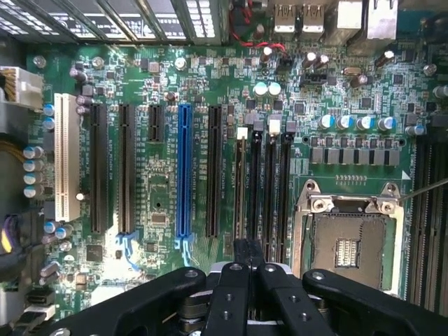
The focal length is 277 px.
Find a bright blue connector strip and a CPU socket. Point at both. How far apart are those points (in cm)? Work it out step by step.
Bright blue connector strip: at (184, 172), depth ≈ 18.7 cm
CPU socket: at (347, 242), depth ≈ 19.2 cm
Gap across the image ≈ 12.3 cm
Depth gap = 19.2 - 18.7 = 0.5 cm
Total distance = sqrt(gap across the image^2 + depth gap^2) = sqrt(12.3^2 + 0.5^2) = 12.3 cm
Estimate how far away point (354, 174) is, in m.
0.190
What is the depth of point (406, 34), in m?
0.183
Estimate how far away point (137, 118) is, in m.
0.191
